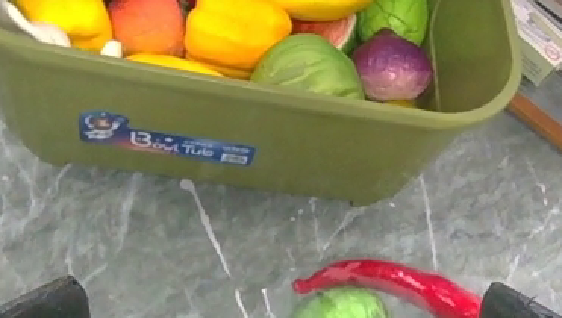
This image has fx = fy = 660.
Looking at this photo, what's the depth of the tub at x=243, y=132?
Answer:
43.9 cm.
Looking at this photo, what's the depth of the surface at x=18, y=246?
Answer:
47.9 cm.
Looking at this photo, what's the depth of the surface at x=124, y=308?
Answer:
47.2 cm.
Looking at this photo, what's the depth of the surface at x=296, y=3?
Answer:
55.6 cm.
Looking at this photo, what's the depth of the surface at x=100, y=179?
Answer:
52.2 cm.
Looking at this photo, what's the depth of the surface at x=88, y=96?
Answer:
40.9 cm.
